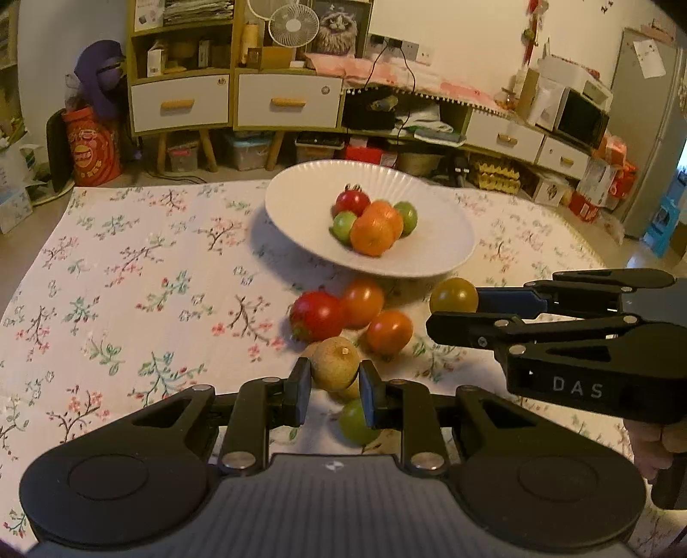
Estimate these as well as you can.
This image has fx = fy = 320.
How far does the camera sit from the red tomato @ (352, 202)? Use millimeters. Just the number.
312
Quick one: depth of the flowered tablecloth @ (129, 279)? Use millimeters. Just the number.
239
what is distance of the tan round fruit @ (336, 361) to the camera
Use millimeters. Just the number.
143
Looking at this photo, what's the depth of the green fruit @ (353, 425)? Use millimeters. Just the number.
172
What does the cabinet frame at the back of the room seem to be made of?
Wood
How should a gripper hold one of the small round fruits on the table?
Close on it gently around its middle so that it isn't crushed or bruised.
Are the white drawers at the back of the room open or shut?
They are shut
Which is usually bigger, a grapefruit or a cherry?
A grapefruit
